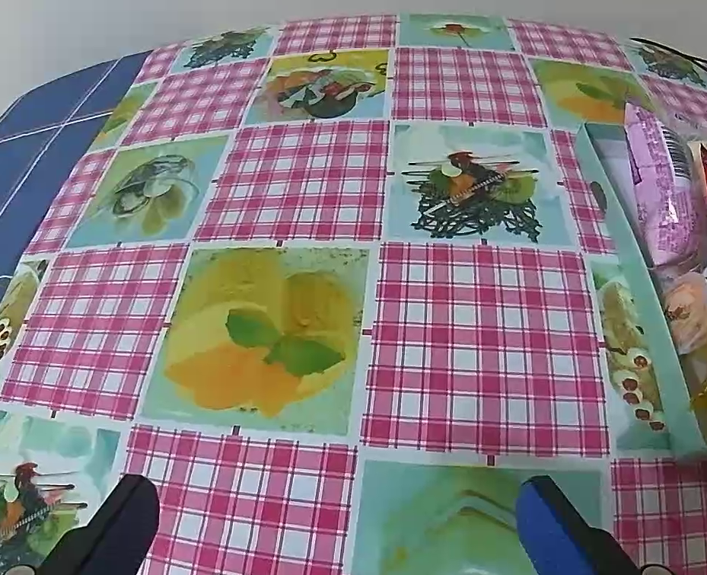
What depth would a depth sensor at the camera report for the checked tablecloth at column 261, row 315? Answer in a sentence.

Measured from the camera, the checked tablecloth at column 261, row 315 is 26.1 cm away.

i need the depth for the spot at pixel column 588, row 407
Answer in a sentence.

The scene depth at the spot at pixel column 588, row 407 is 20.9 cm.

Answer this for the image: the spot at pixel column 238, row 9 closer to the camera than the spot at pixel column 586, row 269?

No.

